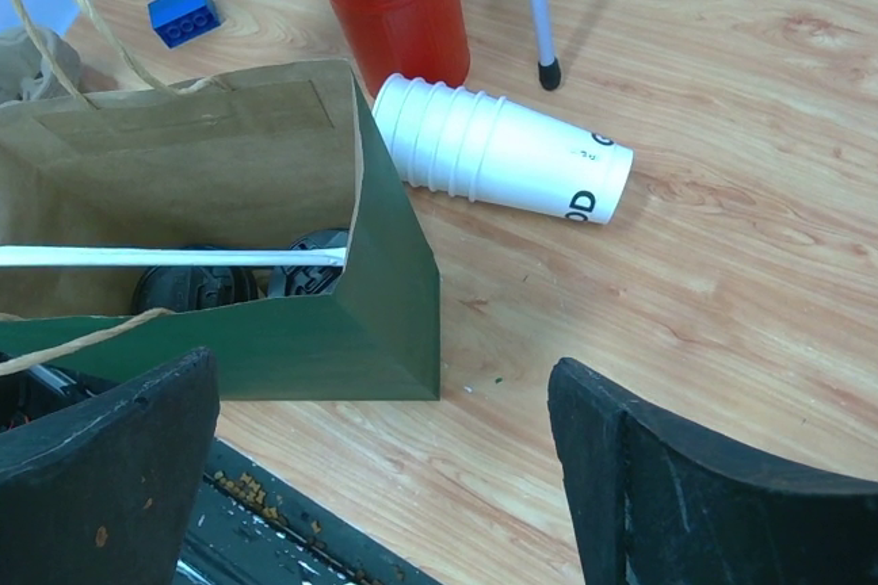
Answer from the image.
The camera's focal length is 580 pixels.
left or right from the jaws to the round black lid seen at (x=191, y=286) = left
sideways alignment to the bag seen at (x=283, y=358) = left 63 mm
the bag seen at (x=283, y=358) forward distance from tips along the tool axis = 101 mm
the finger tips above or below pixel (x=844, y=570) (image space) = above
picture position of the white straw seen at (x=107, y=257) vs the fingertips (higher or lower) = higher
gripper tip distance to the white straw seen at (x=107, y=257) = 223 mm
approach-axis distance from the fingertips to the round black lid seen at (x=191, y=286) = 174 mm
